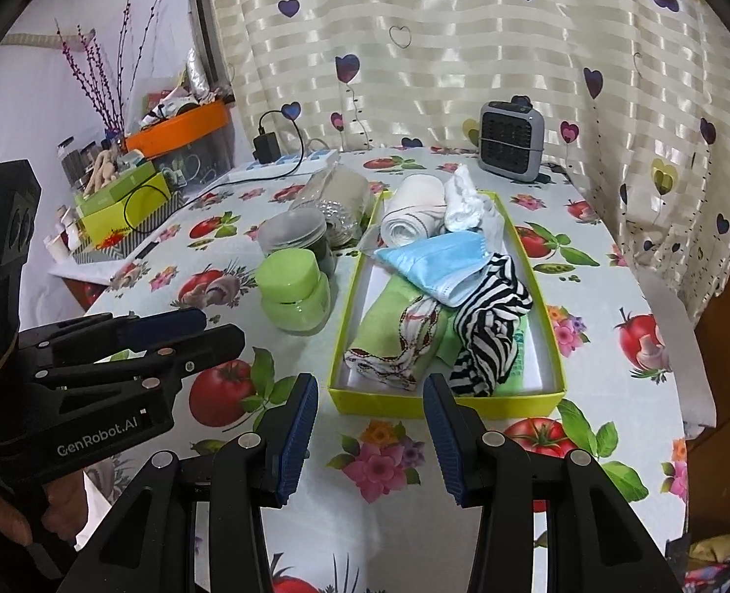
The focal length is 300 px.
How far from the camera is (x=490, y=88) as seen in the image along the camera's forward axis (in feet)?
1.529

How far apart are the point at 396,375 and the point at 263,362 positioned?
11.8 centimetres

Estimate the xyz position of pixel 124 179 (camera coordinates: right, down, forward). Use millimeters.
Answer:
(-541, -269, 484)

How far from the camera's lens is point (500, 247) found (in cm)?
28.2

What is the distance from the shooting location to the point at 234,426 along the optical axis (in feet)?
0.656

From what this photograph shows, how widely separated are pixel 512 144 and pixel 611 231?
0.985 feet

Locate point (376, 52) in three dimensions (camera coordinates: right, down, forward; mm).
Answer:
(21, -487, 458)

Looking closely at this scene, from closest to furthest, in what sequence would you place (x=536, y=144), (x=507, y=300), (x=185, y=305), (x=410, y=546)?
(x=410, y=546) < (x=507, y=300) < (x=185, y=305) < (x=536, y=144)

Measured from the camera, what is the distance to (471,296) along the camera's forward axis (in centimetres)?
19.9

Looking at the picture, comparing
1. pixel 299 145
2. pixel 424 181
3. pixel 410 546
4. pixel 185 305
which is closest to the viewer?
pixel 410 546

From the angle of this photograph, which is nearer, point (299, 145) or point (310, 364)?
point (310, 364)

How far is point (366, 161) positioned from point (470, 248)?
0.444 metres

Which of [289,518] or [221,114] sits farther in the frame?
[221,114]

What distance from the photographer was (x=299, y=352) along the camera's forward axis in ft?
0.808

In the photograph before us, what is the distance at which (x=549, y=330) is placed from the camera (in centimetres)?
18.6

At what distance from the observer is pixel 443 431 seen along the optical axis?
3.40 inches

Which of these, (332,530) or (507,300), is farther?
(507,300)

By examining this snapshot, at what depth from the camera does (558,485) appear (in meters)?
0.059

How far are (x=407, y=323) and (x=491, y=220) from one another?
145mm

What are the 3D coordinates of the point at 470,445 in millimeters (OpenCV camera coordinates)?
(30, 42, 75)

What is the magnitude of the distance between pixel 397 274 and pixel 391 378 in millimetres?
92

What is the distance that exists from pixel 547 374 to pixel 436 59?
1.944 feet

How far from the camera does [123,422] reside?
6.8 cm
